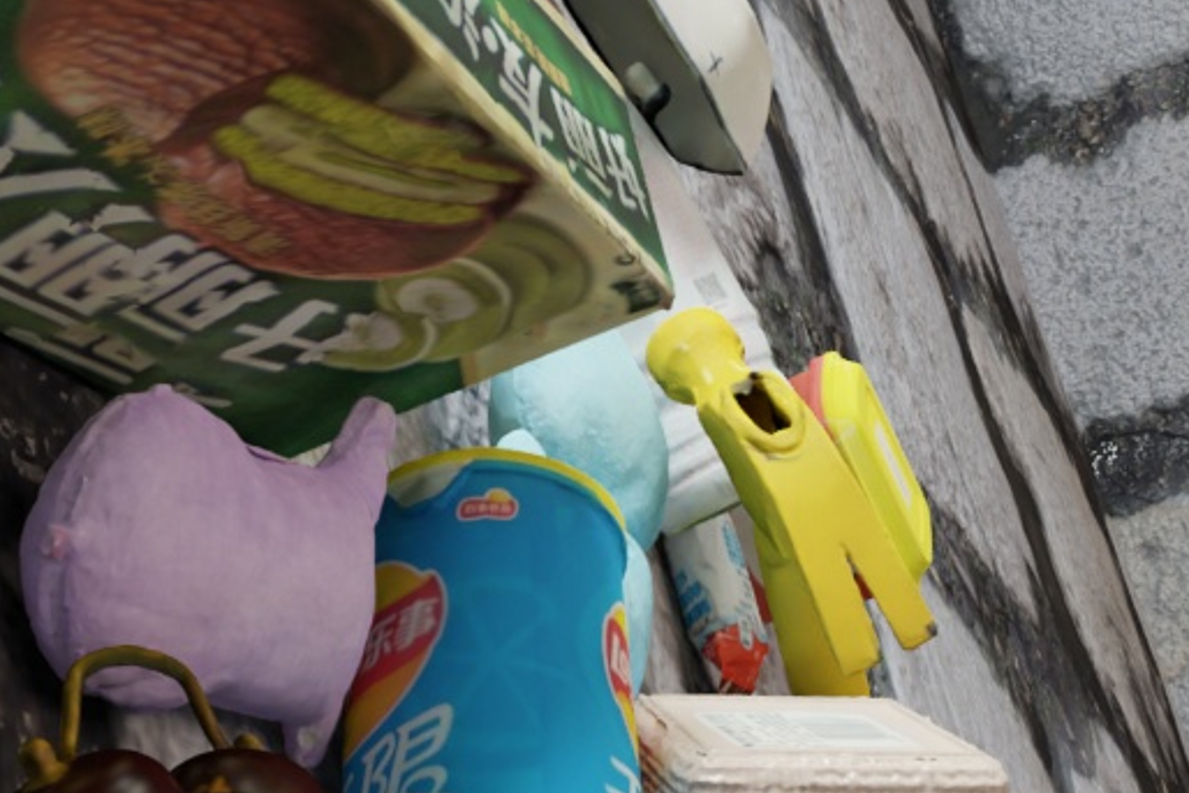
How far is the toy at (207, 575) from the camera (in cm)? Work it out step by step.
Edges: (45, 659), (393, 411)
Actual span ≈ 8.6 cm
Span in pixels = √((393 - 45)² + (659 - 411)²) = 427 px
Focal length ≈ 2120 px
Distance from the camera = focal length · actual span / span in pixels = 2120 · 8.6 / 427 = 42.7 cm
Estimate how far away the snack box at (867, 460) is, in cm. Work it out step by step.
Edges: (808, 362), (934, 562)
Actual span ≈ 9.5 cm
Span in pixels = √((934 - 808)² + (562 - 362)²) = 236 px
Distance from the camera = focal length · actual span / span in pixels = 2120 · 9.5 / 236 = 85.3 cm
